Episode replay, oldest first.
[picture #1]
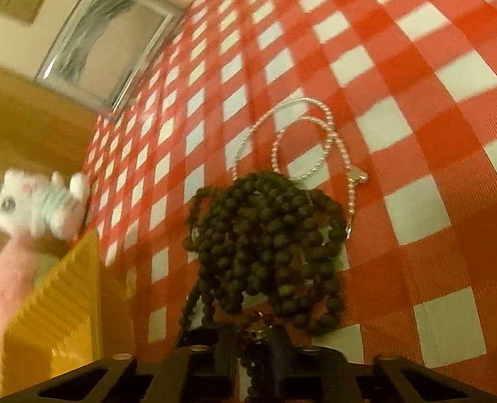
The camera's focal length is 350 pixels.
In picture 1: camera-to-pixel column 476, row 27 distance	14.5 cm
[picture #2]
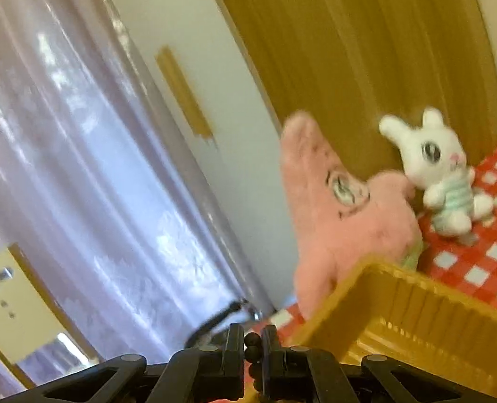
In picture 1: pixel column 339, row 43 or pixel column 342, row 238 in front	pixel column 342, row 238
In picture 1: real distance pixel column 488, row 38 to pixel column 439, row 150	7.4 cm
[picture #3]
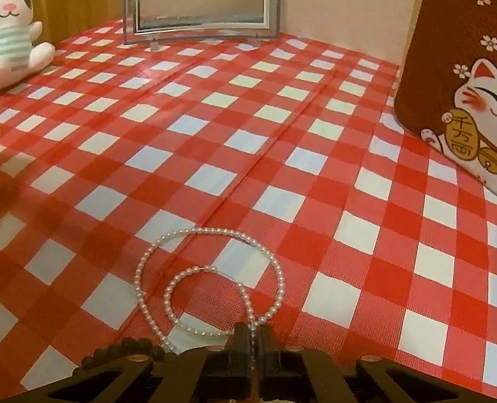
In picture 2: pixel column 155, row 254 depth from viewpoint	127.0 cm
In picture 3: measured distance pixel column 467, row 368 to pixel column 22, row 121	43.1 cm
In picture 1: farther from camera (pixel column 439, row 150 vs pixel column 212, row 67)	pixel column 212, row 67
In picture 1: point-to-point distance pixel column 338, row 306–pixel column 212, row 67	30.0 cm
